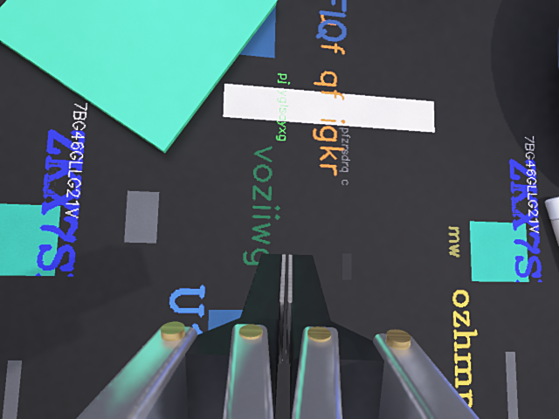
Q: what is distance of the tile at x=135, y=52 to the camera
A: 20.7 cm
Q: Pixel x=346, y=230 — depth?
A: 21.9 cm
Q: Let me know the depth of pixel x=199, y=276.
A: 20.4 cm
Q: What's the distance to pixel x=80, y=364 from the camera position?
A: 19.1 cm
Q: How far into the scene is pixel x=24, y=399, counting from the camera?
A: 18.5 cm
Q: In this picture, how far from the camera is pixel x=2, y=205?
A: 19.3 cm
